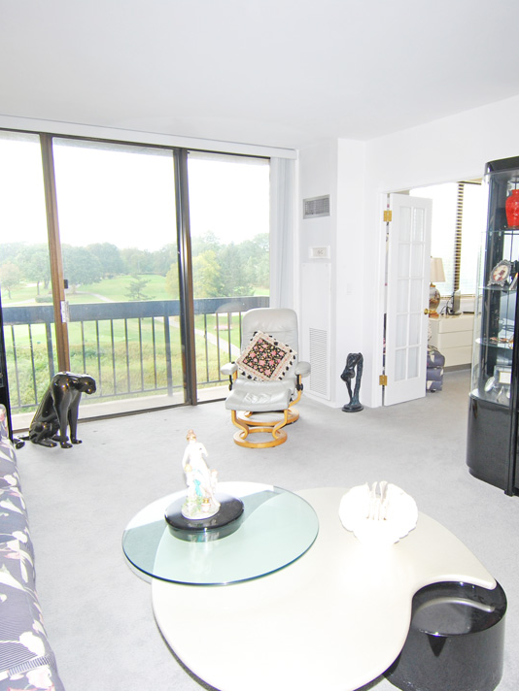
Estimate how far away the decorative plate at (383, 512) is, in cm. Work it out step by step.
Endpoints: (338, 512), (418, 512)
Real size: about 31.2 cm
Size in the image = 418 - 338 = 80 px
Focal length: about 520 px
Distance from the camera = focal length * real size / size in the image = 520 * 31.2 / 80 = 202.8 cm
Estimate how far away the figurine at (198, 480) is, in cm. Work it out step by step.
Endpoints: (192, 430), (191, 519)
Real size: about 35.2 cm
Size in the image = sqrt((192 - 191)^2 + (519 - 430)^2) = 89 px
Distance from the camera = focal length * real size / size in the image = 520 * 35.2 / 89 = 205.7 cm
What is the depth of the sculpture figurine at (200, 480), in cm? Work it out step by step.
Endpoints: (192, 430), (192, 519)
Real size: about 35.3 cm
Size in the image = 519 - 430 = 89 px
Distance from the camera = focal length * real size / size in the image = 520 * 35.3 / 89 = 206.2 cm
